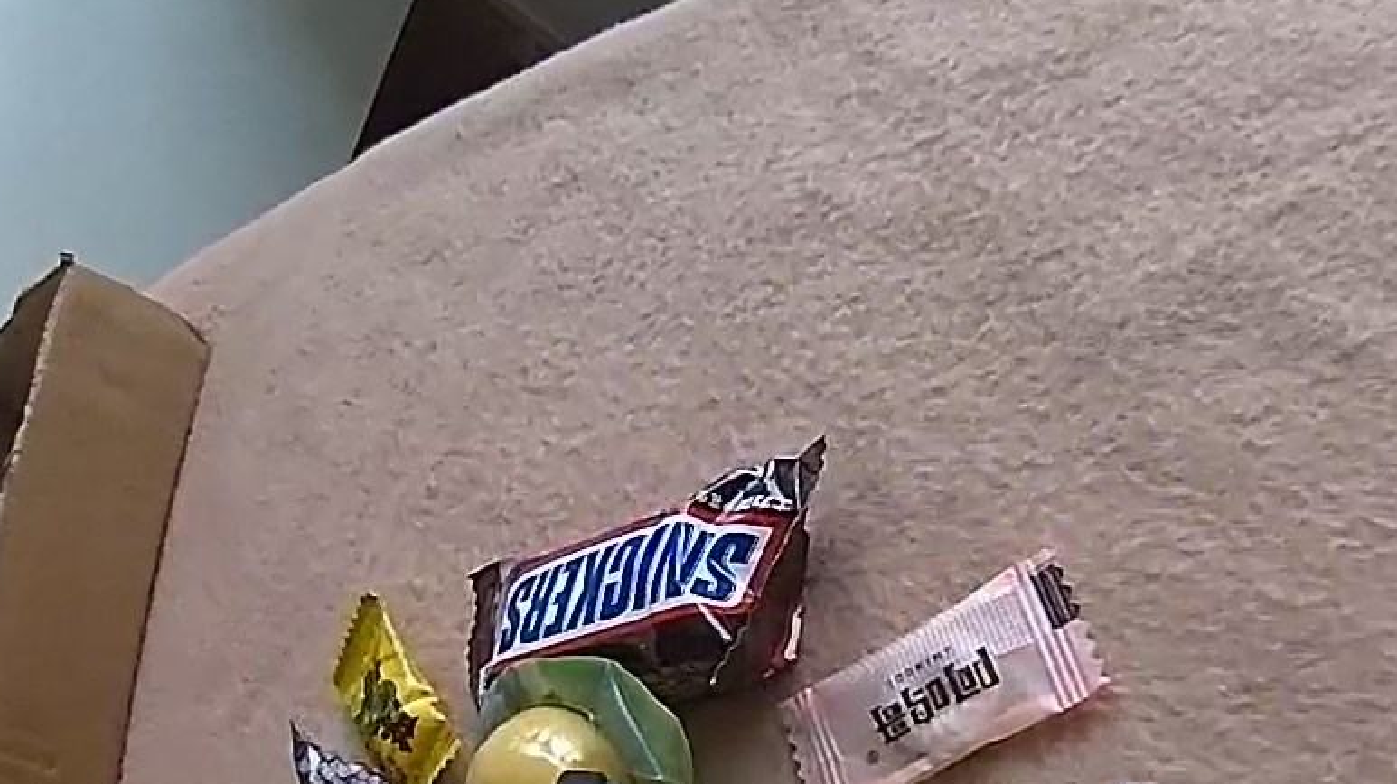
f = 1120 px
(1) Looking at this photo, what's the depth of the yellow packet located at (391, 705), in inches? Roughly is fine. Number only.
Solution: 8
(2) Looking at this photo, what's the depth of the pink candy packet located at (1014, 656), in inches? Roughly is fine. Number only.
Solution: 6
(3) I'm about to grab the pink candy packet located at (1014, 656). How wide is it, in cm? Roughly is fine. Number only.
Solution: 2
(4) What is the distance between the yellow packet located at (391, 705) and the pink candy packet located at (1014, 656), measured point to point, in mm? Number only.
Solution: 129
